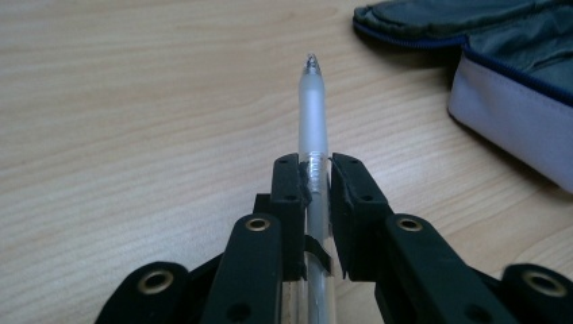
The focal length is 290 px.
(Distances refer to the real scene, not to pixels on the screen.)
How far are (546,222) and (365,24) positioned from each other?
0.578 feet

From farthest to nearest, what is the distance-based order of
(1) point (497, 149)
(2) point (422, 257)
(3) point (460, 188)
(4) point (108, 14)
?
(4) point (108, 14) > (1) point (497, 149) > (3) point (460, 188) > (2) point (422, 257)

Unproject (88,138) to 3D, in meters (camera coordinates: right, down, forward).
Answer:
(-0.107, -0.013, 0.157)

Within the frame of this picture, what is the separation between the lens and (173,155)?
156 millimetres

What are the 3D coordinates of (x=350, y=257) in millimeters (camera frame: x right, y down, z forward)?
(17, 26, 79)

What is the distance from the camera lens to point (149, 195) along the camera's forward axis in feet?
0.46

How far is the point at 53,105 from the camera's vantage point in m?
0.17

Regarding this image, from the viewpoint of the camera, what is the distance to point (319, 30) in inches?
9.58

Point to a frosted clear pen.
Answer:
(312, 115)

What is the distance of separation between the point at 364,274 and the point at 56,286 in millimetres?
118

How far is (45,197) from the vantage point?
13.5 centimetres

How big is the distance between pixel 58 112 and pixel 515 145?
25.7cm

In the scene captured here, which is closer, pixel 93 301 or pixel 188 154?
pixel 93 301

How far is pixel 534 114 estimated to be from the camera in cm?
15.0

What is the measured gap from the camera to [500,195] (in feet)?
0.53

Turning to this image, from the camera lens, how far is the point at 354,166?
9.6cm

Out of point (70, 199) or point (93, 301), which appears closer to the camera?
point (93, 301)

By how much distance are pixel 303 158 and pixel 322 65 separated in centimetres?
12.8
